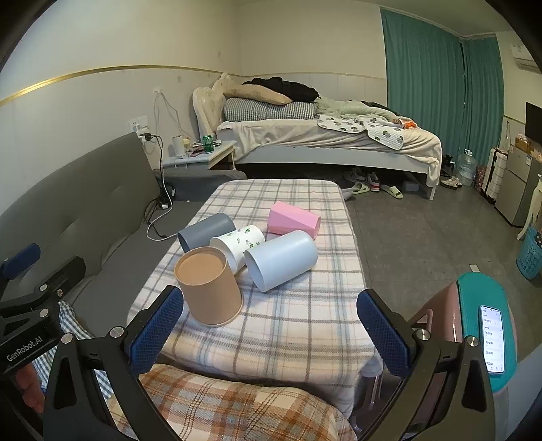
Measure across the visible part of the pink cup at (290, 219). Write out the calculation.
Real size ~ 10.3 cm
Endpoints: (268, 216), (319, 225)
Size in the image = sqrt((319 - 268)**2 + (225 - 216)**2) = 52 px
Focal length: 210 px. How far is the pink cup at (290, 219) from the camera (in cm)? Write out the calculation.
Depth = focal length * real size / size in the image = 210 * 10.3 / 52 = 41.6 cm
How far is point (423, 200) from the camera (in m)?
1.533
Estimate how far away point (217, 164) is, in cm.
145.4
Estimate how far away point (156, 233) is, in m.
0.839
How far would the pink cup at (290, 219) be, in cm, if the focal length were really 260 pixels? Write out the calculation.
Depth = focal length * real size / size in the image = 260 * 10.3 / 52 = 51.5 cm
